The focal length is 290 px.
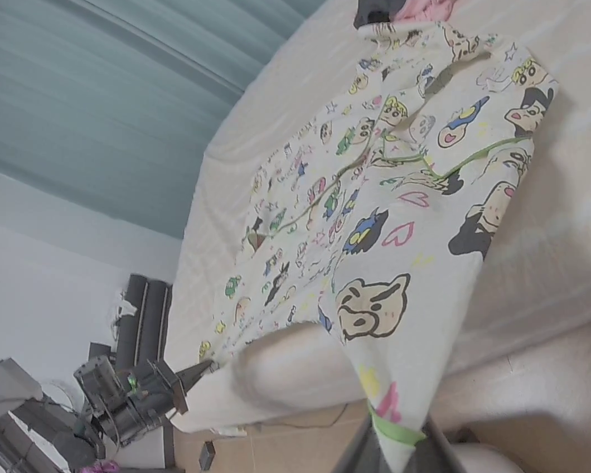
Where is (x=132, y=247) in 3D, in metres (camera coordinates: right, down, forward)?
(-1.479, 0.079, 2.582)

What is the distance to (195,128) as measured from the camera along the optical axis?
1.97 metres

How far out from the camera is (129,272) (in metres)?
2.49

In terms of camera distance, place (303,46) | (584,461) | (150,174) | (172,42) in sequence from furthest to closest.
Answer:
(150,174), (172,42), (303,46), (584,461)

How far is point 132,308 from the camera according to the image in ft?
7.65

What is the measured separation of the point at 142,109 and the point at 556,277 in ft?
7.34

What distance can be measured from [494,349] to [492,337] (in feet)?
0.10

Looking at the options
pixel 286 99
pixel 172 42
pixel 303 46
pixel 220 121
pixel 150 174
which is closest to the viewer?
pixel 286 99

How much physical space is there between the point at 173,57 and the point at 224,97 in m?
0.40

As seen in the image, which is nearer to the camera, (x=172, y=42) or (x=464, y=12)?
(x=464, y=12)

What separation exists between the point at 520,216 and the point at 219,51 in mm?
1856

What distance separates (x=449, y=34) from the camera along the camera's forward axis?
296 millimetres

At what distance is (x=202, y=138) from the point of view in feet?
6.67

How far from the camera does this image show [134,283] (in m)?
2.45

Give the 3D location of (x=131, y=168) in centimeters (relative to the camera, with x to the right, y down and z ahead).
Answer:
(-128.3, -51.8, 218.1)

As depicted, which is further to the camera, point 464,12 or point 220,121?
point 220,121

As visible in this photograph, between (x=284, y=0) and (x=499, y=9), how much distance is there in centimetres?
147.0

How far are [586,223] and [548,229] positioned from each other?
3.2 cm

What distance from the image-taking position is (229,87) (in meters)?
1.75

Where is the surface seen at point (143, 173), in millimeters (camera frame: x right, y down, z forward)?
(-1208, -484, 2239)

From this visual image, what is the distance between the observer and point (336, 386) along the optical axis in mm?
381

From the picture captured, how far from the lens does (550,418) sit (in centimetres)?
34.2

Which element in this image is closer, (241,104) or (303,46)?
(303,46)
